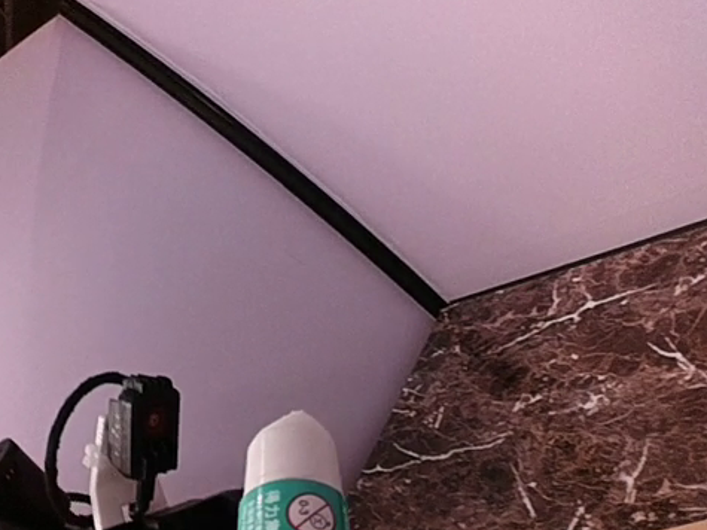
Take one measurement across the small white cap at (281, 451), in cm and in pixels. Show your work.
Real size ~ 2.0 cm
Edge pixels: (247, 452), (335, 450)
Apparent size = sqrt((335 - 247)**2 + (452 - 450)**2) = 88 px
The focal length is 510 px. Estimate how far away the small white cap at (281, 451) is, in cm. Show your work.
Distance = focal length * real size / apparent size = 510 * 2.0 / 88 = 11.6 cm
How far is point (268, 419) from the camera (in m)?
0.807
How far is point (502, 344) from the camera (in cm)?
71.0
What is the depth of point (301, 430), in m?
0.115
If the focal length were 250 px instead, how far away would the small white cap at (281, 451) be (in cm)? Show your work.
Distance = focal length * real size / apparent size = 250 * 2.0 / 88 = 5.7 cm
